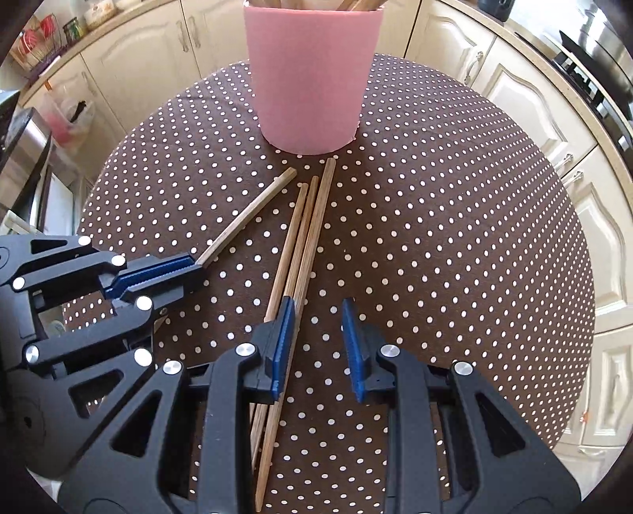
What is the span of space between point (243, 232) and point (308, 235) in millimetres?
40

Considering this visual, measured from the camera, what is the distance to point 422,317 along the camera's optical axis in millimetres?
131

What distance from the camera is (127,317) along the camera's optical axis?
0.251ft

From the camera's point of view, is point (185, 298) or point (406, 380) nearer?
point (406, 380)

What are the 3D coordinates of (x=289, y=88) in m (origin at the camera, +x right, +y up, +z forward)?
(-0.015, 0.083, 0.111)

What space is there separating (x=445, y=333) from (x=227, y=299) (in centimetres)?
13.1

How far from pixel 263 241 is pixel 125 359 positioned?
100mm

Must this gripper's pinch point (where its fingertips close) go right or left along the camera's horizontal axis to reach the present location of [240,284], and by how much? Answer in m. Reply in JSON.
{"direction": "left", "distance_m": 0.045}

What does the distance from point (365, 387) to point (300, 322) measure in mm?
65

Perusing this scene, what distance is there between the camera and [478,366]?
119mm

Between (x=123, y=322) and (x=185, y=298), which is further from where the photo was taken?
(x=185, y=298)

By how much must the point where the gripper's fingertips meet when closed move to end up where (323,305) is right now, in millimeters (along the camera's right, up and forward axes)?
(2, 3, 2)

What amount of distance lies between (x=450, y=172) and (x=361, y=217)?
0.300 ft

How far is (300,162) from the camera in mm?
164

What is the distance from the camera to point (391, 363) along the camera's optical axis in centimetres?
7.2

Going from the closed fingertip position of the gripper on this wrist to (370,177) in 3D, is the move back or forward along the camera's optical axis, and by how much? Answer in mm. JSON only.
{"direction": "forward", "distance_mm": 33}

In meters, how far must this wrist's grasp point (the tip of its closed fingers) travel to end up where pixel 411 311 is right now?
0.05

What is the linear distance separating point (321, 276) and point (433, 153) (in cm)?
13.8

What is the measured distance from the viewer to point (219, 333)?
0.12 m

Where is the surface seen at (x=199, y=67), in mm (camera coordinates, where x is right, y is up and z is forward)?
(-429, 639, 634)

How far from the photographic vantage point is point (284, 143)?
0.518ft

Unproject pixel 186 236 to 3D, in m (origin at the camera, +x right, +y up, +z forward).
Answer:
(-0.085, 0.005, 0.141)

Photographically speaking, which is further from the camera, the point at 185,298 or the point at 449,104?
the point at 449,104

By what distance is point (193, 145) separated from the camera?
16.7 centimetres

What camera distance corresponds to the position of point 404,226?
0.15 m

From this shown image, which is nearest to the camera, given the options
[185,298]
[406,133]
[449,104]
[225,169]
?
[185,298]

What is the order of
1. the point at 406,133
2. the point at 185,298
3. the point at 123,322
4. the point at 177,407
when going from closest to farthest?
the point at 177,407 → the point at 123,322 → the point at 185,298 → the point at 406,133
